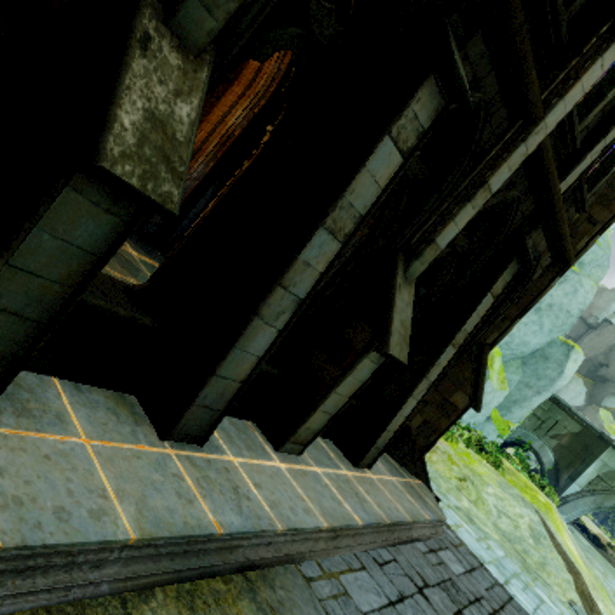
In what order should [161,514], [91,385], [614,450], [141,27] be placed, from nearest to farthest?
1. [141,27]
2. [161,514]
3. [91,385]
4. [614,450]

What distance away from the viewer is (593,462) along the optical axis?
1264 inches

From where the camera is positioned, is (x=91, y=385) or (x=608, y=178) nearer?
(x=91, y=385)

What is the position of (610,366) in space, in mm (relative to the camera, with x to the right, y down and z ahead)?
(30442, 5801, 62874)

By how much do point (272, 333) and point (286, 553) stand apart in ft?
7.66

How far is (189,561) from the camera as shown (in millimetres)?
4680

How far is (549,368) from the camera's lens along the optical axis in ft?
81.1

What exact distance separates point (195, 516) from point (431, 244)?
463 centimetres

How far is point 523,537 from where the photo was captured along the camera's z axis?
1706 centimetres

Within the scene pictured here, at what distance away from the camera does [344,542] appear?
7510 millimetres

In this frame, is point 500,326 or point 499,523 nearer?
point 500,326

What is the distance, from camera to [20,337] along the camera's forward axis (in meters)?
3.66

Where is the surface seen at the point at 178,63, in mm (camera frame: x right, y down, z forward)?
(-871, -1627, 3528)

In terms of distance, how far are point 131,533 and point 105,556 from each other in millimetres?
247

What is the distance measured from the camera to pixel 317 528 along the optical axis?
674cm

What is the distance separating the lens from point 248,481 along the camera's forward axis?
6.23 metres

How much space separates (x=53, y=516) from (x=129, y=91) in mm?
2763

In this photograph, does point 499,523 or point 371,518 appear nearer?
point 371,518

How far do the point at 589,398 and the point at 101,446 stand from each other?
219 ft

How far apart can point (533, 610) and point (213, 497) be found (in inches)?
381

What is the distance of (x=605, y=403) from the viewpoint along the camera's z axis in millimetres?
62325

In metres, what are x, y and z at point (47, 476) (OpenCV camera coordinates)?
(-1.85, 1.19, 3.80)

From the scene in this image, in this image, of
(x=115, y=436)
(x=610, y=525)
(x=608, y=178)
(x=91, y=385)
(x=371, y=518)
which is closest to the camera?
(x=115, y=436)
